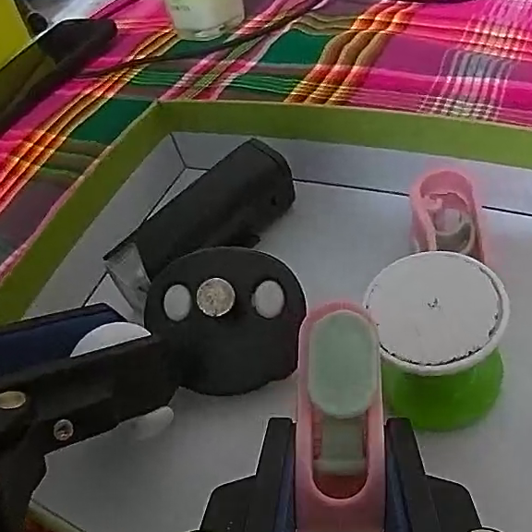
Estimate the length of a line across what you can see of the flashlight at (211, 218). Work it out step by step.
Real size ≈ 6.7 cm
Endpoints: (115, 288), (288, 164)
Size in pixels = √((288 - 115)² + (288 - 164)²) = 213 px
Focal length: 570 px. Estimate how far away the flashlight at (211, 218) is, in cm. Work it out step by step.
Distance from the camera = focal length × real size / size in pixels = 570 × 6.7 / 213 = 17.9 cm
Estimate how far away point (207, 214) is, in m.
0.168
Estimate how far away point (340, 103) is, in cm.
24.1
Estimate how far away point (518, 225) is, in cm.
17.6
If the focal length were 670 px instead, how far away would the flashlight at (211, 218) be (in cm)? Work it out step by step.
Distance from the camera = focal length × real size / size in pixels = 670 × 6.7 / 213 = 21.1 cm
